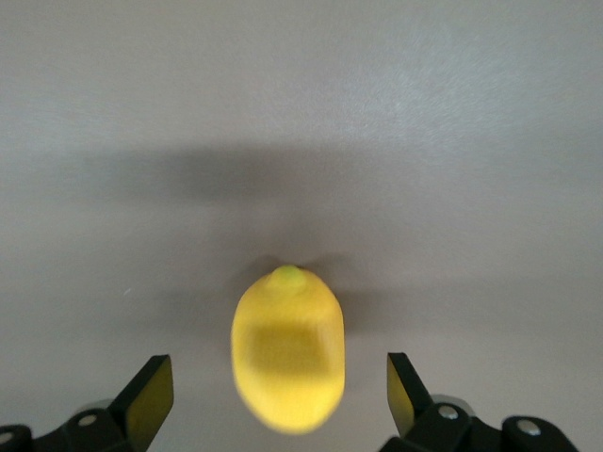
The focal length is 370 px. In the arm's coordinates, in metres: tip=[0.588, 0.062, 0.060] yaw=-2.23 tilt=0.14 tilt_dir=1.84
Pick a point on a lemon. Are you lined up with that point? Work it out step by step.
Lemon: pixel (287, 324)
Where the gripper would land: (283, 345)
Error right in the image ≈ 0.002 m
Error up in the image ≈ 0.009 m
Image right, in the arm's axes = (cos(yaw), sin(yaw)) = (cos(-2.23), sin(-2.23)) = (-0.612, -0.790)
Image up, in the arm's axes = (-sin(yaw), cos(yaw)) = (0.790, -0.612)
Move = error right × image right + error up × image up = 0.002 × (-0.612, -0.790) + 0.009 × (0.790, -0.612) = (0.006, -0.007) m
Goal = tip + move = (0.588, 0.062) + (0.006, -0.007) = (0.594, 0.055) m
Length of the move = √(0.006² + (-0.007)²) = 0.009 m
Lined up (within 0.02 m)? 0.009 < 0.02, so yes
